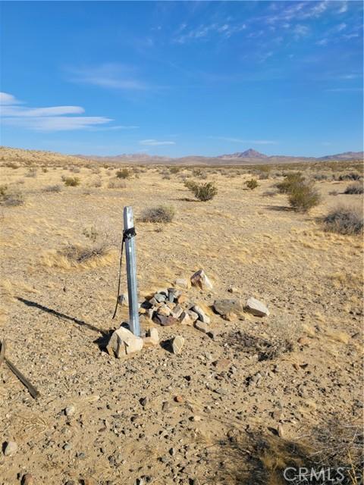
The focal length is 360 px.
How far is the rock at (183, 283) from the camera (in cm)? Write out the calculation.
Edges: (174, 282), (190, 284)
True span ≈ 21.0 cm
Span in pixels = √((190 - 174)² + (284 - 282)²) = 16 px
Depth = focal length · true span / span in pixels = 360 · 21.0 / 16 = 472.5 cm
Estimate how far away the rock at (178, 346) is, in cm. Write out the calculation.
Edges: (179, 335), (175, 354)
True span ≈ 16.7 cm
Span in pixels = √((179 - 175)² + (354 - 335)²) = 19 px
Depth = focal length · true span / span in pixels = 360 · 16.7 / 19 = 316.4 cm
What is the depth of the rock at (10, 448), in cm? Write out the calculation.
Edges: (10, 440), (10, 456)
True span ≈ 8.6 cm
Span in pixels = 456 - 440 = 16 px
Depth = focal length · true span / span in pixels = 360 · 8.6 / 16 = 193.5 cm
